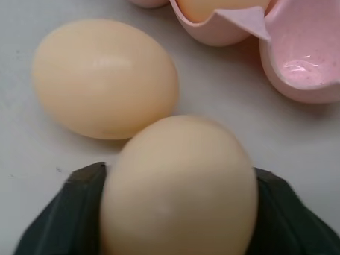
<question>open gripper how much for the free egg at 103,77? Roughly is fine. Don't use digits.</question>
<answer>Five centimetres</answer>
